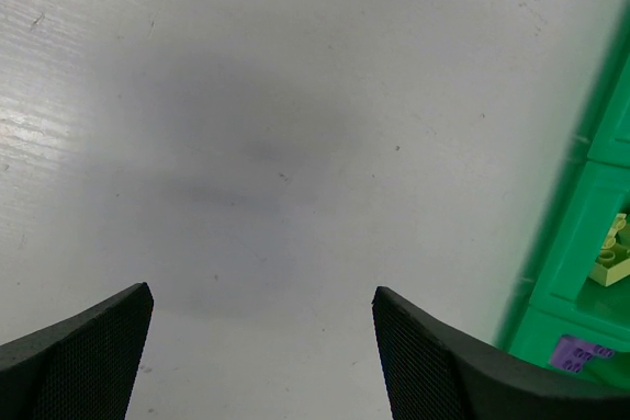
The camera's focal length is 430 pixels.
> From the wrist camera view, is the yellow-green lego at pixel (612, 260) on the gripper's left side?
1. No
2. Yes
1
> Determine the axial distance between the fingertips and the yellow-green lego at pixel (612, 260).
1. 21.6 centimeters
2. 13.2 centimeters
2
